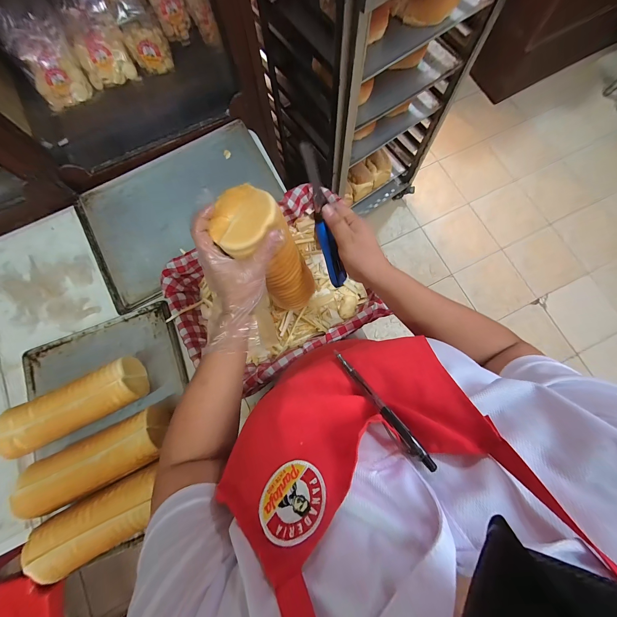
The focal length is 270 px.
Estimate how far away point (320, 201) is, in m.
0.364
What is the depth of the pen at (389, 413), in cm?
24.4
